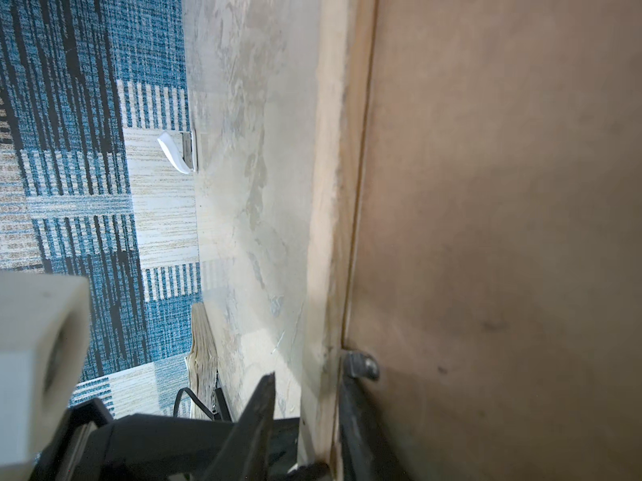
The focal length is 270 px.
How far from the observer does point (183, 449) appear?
10.2 cm

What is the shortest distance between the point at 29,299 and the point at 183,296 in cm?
59.1

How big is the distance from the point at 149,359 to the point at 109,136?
44.0 cm

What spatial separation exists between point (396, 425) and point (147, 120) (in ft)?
1.867

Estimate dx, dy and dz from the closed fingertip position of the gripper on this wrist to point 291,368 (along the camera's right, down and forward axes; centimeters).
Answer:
(-1.3, 2.6, 7.6)

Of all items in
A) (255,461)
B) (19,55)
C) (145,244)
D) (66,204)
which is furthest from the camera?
(145,244)

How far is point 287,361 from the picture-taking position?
175 millimetres

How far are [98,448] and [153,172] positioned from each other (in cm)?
49.6

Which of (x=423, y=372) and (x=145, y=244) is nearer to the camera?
(x=423, y=372)

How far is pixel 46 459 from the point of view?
3.85 inches

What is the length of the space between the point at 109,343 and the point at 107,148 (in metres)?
0.364

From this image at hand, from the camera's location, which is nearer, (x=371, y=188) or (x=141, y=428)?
(x=371, y=188)

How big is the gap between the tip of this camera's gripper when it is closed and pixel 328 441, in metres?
0.029

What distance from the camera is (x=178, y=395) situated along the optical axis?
41.2cm

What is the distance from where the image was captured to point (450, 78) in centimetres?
5.6

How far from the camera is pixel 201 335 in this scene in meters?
0.457

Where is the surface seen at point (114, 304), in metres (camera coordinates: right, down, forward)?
(-0.412, 0.118, 0.521)

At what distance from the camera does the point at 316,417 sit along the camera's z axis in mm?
104

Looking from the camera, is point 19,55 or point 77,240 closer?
point 19,55

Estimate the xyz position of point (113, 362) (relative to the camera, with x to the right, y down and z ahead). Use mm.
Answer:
(-436, 241, 551)

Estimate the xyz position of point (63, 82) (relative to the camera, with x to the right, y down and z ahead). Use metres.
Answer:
(-0.399, -0.230, 0.398)

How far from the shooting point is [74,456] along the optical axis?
0.103 metres

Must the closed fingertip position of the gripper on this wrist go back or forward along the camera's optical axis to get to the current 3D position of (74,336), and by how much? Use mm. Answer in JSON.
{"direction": "back", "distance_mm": 22}

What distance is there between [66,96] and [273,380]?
1.831 feet

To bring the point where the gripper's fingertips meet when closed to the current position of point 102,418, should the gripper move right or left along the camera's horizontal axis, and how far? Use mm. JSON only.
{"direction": "left", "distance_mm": 94}

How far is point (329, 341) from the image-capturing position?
95 millimetres

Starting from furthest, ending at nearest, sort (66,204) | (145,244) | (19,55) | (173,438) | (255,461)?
1. (145,244)
2. (66,204)
3. (19,55)
4. (173,438)
5. (255,461)
